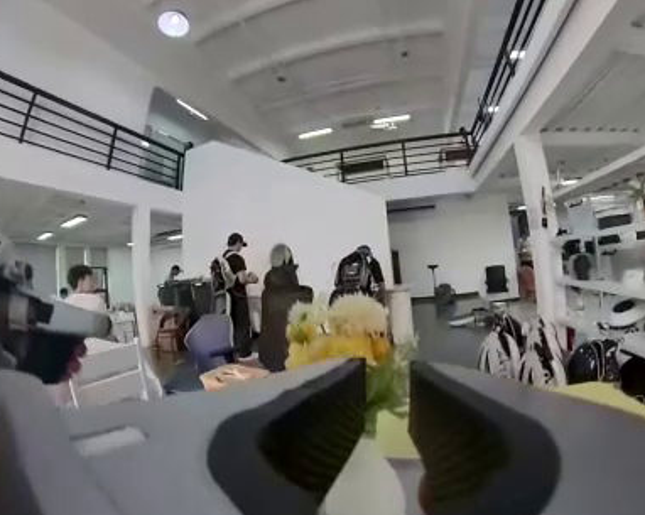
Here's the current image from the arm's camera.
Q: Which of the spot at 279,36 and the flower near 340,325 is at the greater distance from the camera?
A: spot at 279,36
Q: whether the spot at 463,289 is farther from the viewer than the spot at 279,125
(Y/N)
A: N
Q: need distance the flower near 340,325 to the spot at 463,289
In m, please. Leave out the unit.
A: 5.85
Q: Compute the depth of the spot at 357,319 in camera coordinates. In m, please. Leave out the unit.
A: 0.31
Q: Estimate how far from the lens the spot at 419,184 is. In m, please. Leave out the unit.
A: 4.75
